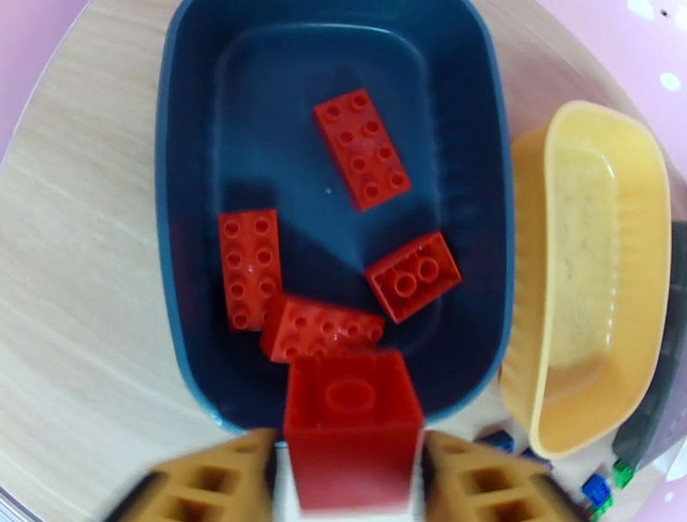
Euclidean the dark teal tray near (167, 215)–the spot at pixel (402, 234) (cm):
13.7
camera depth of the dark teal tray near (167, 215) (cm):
13.3
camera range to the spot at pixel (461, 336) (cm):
20.3
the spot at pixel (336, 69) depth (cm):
19.8
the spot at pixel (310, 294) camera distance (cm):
21.3
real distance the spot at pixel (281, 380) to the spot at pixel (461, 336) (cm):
11.0
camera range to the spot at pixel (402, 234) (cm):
21.8
